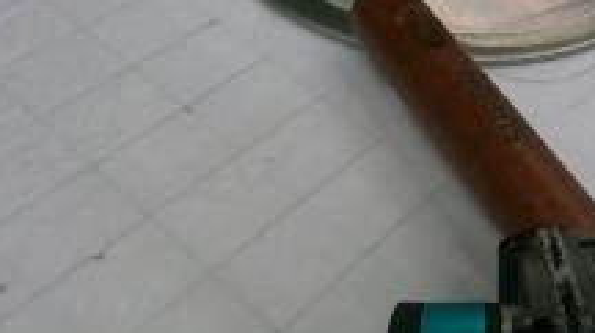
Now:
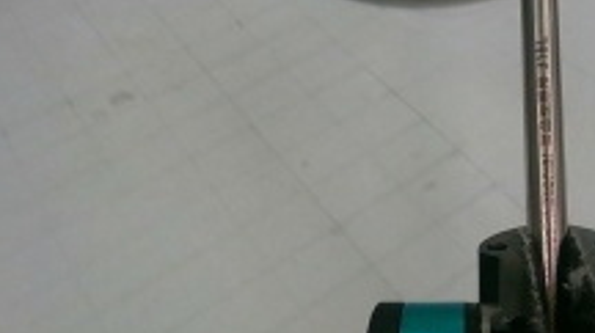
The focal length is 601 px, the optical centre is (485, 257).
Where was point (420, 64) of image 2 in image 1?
hidden
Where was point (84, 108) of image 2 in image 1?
out of view
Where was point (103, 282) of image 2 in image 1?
out of view
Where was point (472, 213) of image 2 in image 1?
out of view
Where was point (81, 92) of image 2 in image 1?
out of view
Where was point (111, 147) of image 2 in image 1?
out of view
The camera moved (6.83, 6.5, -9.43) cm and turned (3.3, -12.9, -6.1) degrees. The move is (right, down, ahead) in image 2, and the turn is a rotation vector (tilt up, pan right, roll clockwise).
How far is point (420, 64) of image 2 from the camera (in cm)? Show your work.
Same point in image 1: hidden, so can't triangulate
Depth ≈ 22.6 cm
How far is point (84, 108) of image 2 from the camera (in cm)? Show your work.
Same point in image 1: out of view, so can't triangulate
Depth ≈ 21.9 cm
